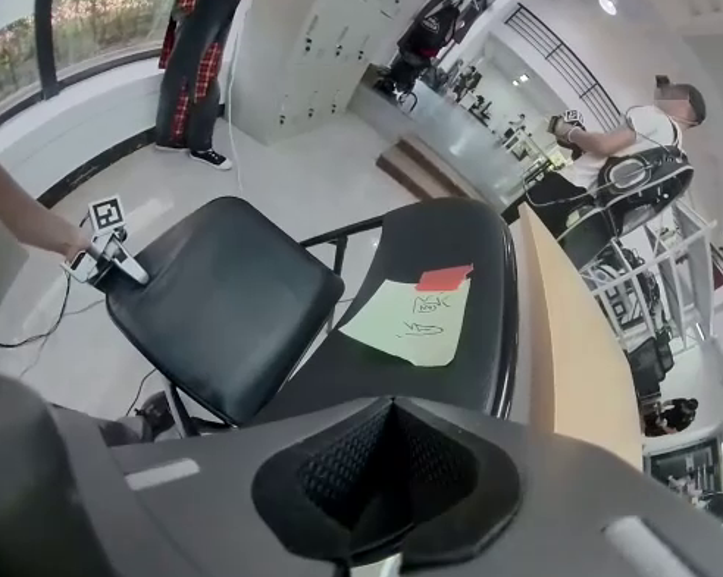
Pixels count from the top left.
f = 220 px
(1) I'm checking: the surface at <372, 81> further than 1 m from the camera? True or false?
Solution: True.
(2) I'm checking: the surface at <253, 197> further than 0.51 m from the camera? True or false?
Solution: True.
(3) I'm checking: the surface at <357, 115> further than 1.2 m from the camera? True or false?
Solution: True.
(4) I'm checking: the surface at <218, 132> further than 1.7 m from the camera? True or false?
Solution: False.
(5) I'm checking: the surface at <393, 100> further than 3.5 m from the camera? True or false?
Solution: False.
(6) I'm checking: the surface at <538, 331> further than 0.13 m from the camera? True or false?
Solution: True.
